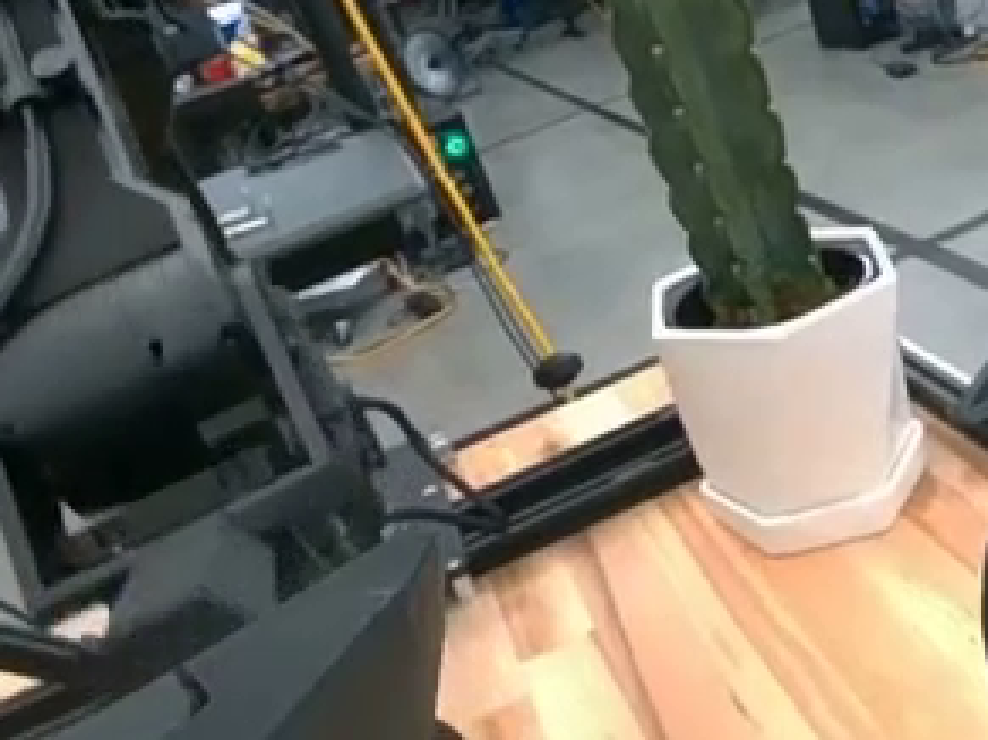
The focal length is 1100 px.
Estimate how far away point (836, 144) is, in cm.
421.7
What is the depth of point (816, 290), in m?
0.587
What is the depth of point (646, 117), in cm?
55.8
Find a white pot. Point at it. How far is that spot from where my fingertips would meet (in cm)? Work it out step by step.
Where the fingertips would meet: at (721, 573), depth ≈ 10.9 cm
White pot: at (785, 392), depth ≈ 55.6 cm
Forward = object depth − fingertip depth = 55.6 − 10.9 = 44.7 cm
Right of the fingertips ≈ 7.6 cm
Down from the fingertips ≈ -1.6 cm
Distance = √(forward² + right² + down²) = √(44.7² + 7.6² + (-1.6)²) = 45.4 cm
